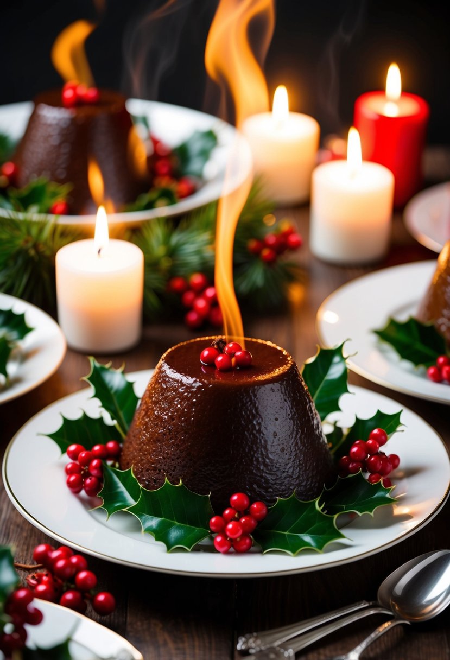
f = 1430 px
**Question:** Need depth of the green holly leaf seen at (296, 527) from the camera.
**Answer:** 70.1 centimeters

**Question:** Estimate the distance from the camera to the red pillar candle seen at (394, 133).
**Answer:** 117.4 centimeters

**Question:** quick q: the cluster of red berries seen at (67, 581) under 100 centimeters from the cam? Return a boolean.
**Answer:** true

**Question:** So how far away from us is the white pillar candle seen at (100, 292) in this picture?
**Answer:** 93.5 centimeters

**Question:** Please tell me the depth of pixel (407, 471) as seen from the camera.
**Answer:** 75.5 centimeters

